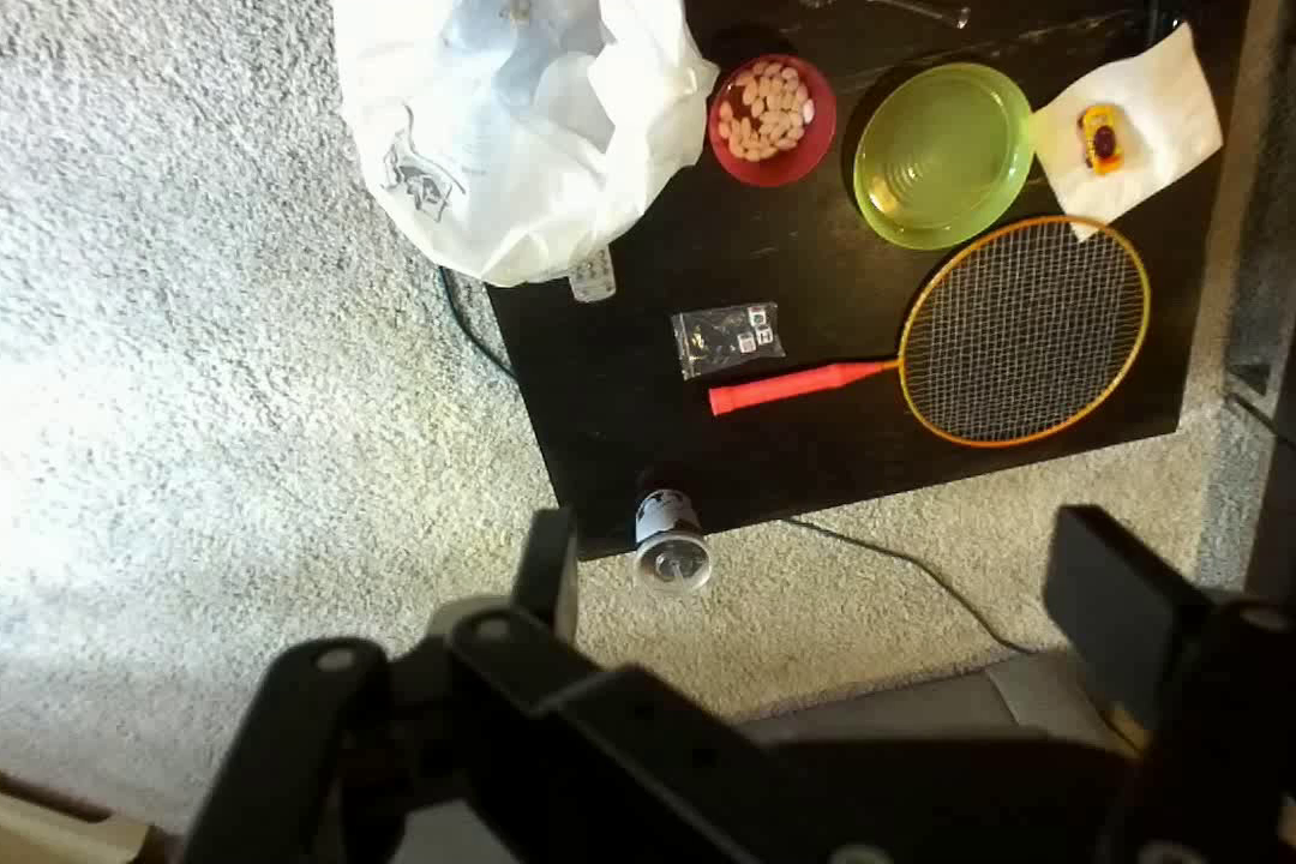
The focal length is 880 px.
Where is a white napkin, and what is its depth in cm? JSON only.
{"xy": [1171, 101], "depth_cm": 89.0}
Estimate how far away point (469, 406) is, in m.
1.449
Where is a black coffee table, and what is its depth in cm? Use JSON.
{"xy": [621, 396], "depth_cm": 103.1}
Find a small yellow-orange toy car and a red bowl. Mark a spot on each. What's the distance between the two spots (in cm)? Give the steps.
Small yellow-orange toy car: pixel (1101, 138), depth ≈ 90.5 cm
Red bowl: pixel (771, 120), depth ≈ 86.4 cm
Difference in the image plane ≈ 34.4 cm
Depth difference = 90.5 - 86.4 = 4.1 cm
Total distance = sqrt(difference in the image plane^2 + depth difference^2) = sqrt(34.4^2 + 4.1^2) = 34.6 cm
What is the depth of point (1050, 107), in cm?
88.6
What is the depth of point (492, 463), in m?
1.515
